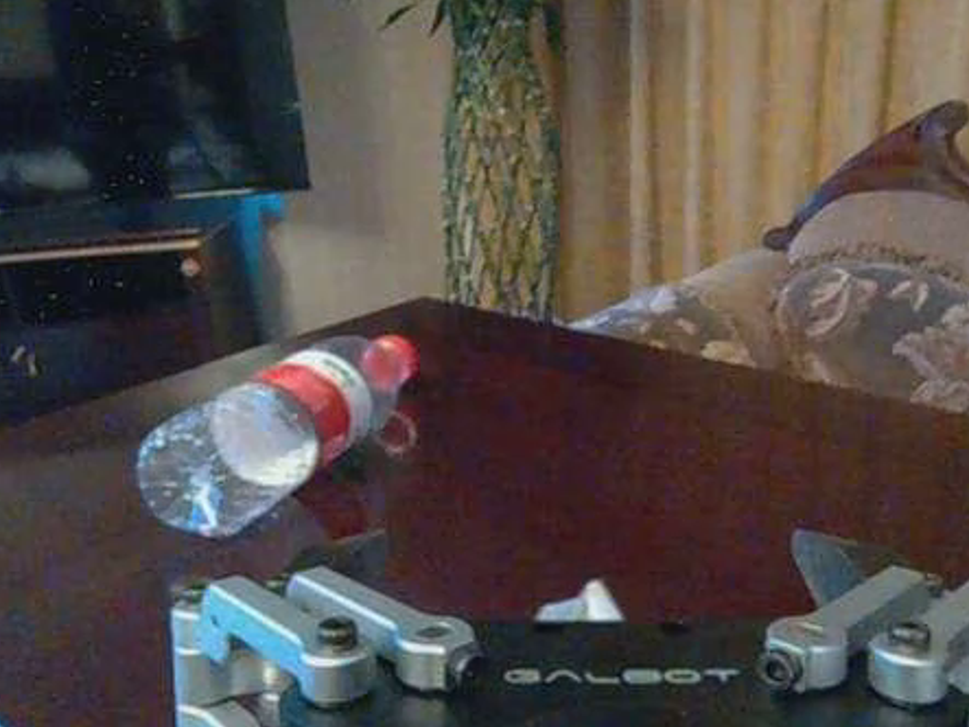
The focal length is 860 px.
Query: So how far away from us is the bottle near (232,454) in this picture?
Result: 15.5 in
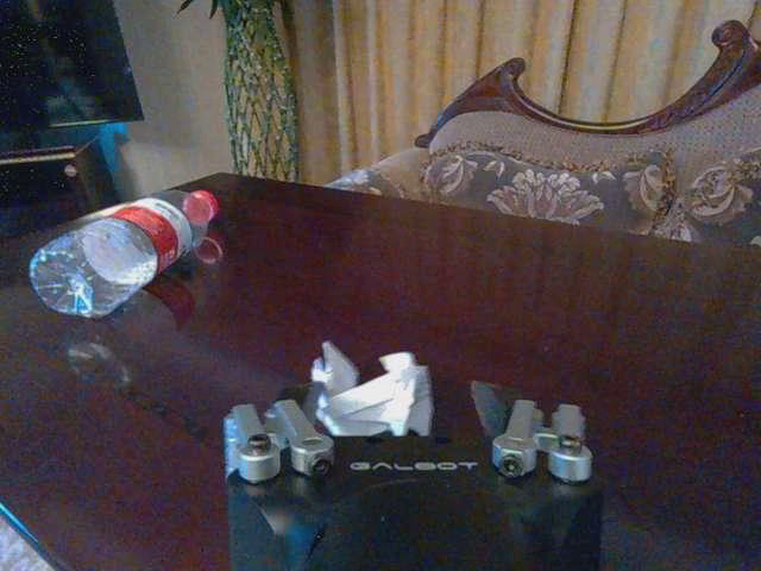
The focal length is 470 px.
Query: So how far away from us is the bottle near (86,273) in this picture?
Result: 12.5 in
